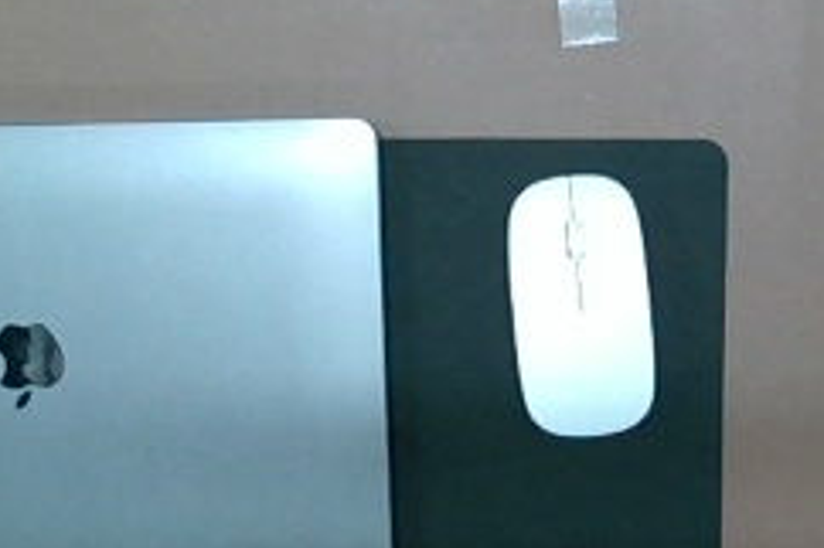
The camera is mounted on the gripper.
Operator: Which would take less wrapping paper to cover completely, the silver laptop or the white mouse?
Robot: the white mouse
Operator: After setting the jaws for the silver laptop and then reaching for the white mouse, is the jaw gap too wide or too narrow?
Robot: too wide
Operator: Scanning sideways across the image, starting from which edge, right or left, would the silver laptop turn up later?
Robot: right
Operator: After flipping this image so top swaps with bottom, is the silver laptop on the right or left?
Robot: left
